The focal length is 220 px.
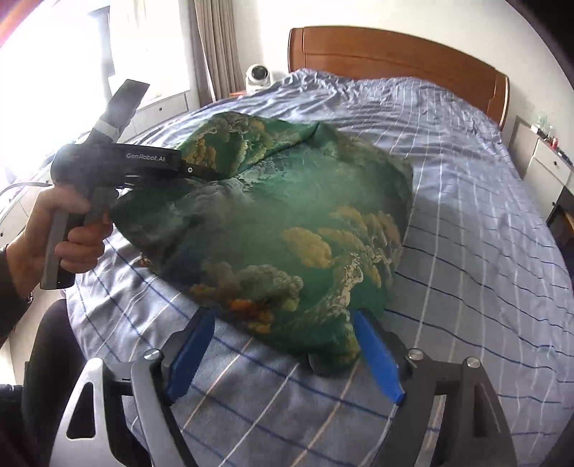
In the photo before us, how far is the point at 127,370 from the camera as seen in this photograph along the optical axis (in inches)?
2.47

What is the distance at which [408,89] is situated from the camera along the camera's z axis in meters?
0.887

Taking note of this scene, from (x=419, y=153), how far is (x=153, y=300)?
67.9 cm

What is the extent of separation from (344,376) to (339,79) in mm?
1683

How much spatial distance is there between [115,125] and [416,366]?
24.4 cm

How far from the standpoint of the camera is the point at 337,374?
153 millimetres

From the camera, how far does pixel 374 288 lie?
16.9 cm

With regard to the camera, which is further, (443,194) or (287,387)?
(443,194)

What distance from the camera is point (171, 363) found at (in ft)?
0.227

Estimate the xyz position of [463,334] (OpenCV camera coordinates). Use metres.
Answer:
(0.188, 0.090, 0.158)

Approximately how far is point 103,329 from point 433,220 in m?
0.492

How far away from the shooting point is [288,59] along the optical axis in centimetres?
142.1

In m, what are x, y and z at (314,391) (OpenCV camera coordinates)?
(0.024, 0.111, 0.144)

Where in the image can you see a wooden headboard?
(394, 54)

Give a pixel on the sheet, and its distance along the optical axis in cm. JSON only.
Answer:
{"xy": [466, 179], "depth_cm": 40.7}

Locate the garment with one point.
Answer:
(287, 216)

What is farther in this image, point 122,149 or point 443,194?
point 443,194

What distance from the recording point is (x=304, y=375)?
15.5 cm

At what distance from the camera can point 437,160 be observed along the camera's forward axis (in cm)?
46.7

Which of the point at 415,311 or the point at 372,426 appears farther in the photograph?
the point at 415,311
